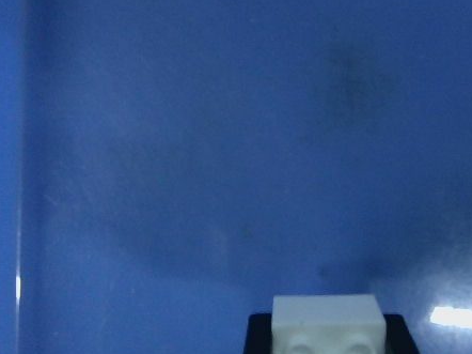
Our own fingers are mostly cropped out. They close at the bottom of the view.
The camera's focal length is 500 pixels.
**Work out where to send the fingers, relative to themselves, to reach the white block at pixel (328, 337).**
0.2 cm to the left / 1.2 cm up / 2.2 cm back

